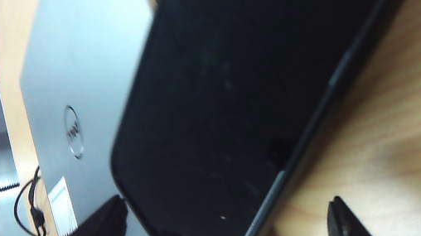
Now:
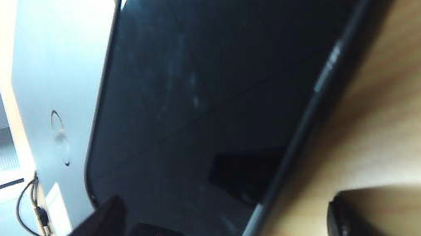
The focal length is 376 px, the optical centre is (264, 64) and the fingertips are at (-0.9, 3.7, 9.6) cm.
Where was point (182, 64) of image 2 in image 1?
[216, 53]
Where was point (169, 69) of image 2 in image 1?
[203, 59]
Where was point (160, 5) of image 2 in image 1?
[199, 4]
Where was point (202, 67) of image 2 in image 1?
[233, 58]
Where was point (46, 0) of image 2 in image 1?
[73, 2]
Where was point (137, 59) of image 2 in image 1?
[175, 51]
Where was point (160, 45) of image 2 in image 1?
[197, 38]
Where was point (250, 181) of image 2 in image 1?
[275, 150]
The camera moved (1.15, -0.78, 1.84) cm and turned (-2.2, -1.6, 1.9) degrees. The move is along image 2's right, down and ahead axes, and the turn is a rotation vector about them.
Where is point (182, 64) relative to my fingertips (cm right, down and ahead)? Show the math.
Match in image 1: (216, 53)
Lens distortion: small
Without the rotation = (216, 53) rotated by (2.2, 1.6, -1.9) degrees = (226, 40)
Parallax in x = 226 - 182 = 44 px
Pixels from centre = 226 - 264 = -38 px
Depth = (focal length * move right - pixels from centre * move ahead) / parallax = (376 * 1.15 - (-38) * 1.84) / 44 = (432.4 - (-69.92)) / 44 = 502.32 / 44 = 11.4 cm
Right of the camera = (x - centre x) * depth / focal length = (182 - 264) * 11.4 / 376 = -2.5 cm
Down from the camera = (y - centre y) * depth / focal length = (64 - 64) * 11.4 / 376 = 0.0 cm
Offset = (right, down, depth) - fingertips = (-2.5, 0.0, 11.4) - (-0.9, 3.7, 9.6) = (-1.6, -3.7, 1.8) cm
Between the fingers? no
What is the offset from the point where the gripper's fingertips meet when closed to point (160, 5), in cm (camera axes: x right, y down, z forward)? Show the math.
Match in image 1: (199, 4)
Lens distortion: small
Without the rotation = (199, 4) rotated by (2.2, 1.6, -1.9) degrees = (207, -9)
Parallax in x = 207 - 160 = 47 px
Pixels from centre = 207 - 264 = -57 px
Depth = (focal length * move right - pixels from centre * move ahead) / parallax = (376 * 1.15 - (-57) * 1.84) / 47 = (432.4 - (-104.88)) / 47 = 537.28 / 47 = 11.4 cm
Right of the camera = (x - centre x) * depth / focal length = (160 - 264) * 11.4 / 376 = -3.2 cm
Down from the camera = (y - centre y) * depth / focal length = (5 - 64) * 11.4 / 376 = -1.8 cm
Offset = (right, down, depth) - fingertips = (-3.2, -1.8, 11.4) - (-0.9, 3.7, 9.6) = (-2.3, -5.5, 1.8) cm
Between the fingers? no
